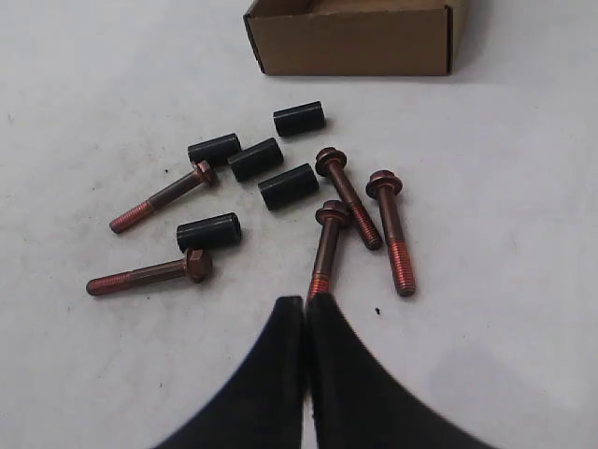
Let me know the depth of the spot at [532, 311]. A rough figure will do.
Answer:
About 0.20 meters.
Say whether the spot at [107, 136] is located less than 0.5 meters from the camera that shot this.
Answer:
Yes.
